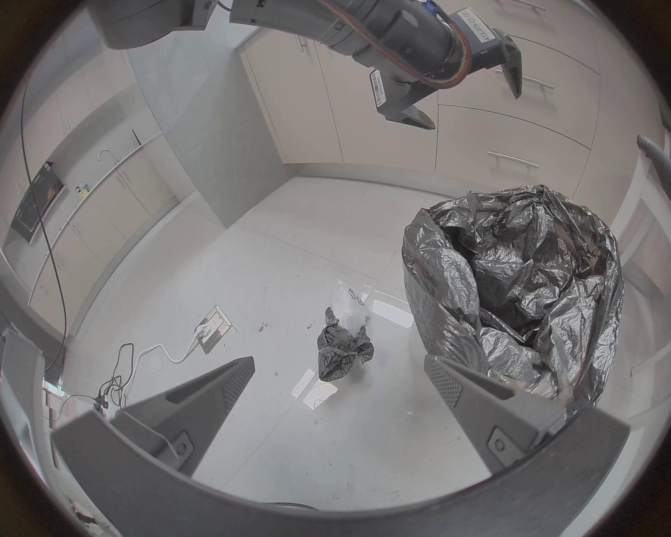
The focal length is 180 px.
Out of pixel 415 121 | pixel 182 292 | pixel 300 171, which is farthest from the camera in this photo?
pixel 300 171

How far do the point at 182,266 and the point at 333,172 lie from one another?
88.8cm

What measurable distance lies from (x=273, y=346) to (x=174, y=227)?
143.0 cm

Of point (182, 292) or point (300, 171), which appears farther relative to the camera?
point (300, 171)

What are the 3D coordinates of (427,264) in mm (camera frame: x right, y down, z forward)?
(70, -3, 129)

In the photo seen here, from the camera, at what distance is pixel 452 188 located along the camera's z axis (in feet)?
1.846

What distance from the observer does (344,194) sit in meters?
0.747

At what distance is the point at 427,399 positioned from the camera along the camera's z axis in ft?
0.869

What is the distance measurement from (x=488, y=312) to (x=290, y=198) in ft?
2.875

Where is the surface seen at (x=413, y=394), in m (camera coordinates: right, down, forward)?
(0.143, 0.233, 0.277)

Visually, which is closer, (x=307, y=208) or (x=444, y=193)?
(x=444, y=193)

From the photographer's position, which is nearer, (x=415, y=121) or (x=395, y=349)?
(x=415, y=121)

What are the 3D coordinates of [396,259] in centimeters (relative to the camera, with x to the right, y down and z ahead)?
(16.4, -2.4, 47.9)

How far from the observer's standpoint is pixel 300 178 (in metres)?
0.984

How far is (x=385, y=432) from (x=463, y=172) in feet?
2.298

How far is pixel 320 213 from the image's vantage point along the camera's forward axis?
0.696m

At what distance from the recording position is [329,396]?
0.308 meters

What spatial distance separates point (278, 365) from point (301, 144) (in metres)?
0.883

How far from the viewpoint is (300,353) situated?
0.376m

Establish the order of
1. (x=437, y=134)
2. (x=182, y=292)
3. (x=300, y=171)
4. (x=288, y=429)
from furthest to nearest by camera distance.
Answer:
(x=300, y=171) > (x=182, y=292) > (x=437, y=134) > (x=288, y=429)

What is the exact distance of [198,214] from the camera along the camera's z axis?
3.512 feet

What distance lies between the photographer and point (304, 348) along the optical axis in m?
0.381

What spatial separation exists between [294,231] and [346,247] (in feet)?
0.756
